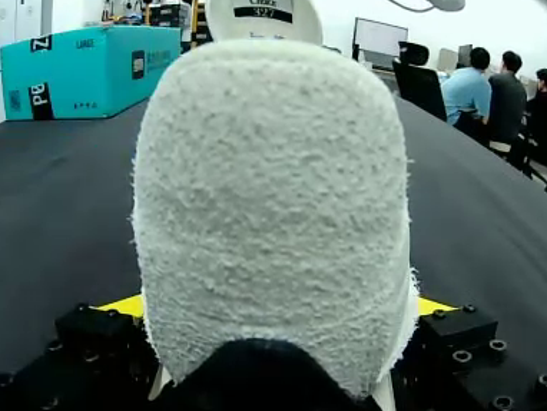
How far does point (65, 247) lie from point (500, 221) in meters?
0.38

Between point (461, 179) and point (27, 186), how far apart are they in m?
0.49

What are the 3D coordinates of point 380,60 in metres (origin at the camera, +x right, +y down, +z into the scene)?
(1.085, -1.446, 2.675)

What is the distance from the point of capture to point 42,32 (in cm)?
218.0

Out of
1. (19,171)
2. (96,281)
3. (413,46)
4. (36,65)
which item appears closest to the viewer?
(96,281)

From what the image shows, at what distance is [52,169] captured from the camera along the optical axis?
0.26 meters

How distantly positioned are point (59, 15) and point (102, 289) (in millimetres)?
3738

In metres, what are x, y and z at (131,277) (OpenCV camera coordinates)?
(-0.084, 0.044, 0.161)

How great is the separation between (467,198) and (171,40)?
71.2 cm

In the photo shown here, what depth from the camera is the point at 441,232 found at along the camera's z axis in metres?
0.22

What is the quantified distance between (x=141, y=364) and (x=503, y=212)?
342 millimetres

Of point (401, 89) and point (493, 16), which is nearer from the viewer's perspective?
point (401, 89)

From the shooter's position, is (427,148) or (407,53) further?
(407,53)

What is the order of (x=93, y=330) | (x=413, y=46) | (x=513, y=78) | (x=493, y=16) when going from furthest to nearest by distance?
(x=493, y=16)
(x=513, y=78)
(x=413, y=46)
(x=93, y=330)

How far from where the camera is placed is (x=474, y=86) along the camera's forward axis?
6.314 feet

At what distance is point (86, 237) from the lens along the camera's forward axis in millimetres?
185

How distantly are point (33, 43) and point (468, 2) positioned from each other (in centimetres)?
407.7

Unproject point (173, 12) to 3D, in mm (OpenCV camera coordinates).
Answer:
(-950, -1785, 2301)

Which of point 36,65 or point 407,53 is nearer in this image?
point 36,65

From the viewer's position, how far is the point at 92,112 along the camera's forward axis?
427 mm

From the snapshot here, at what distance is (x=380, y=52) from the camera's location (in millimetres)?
2742

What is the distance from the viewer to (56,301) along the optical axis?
5.23 inches

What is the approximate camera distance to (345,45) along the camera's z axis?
2.83 m
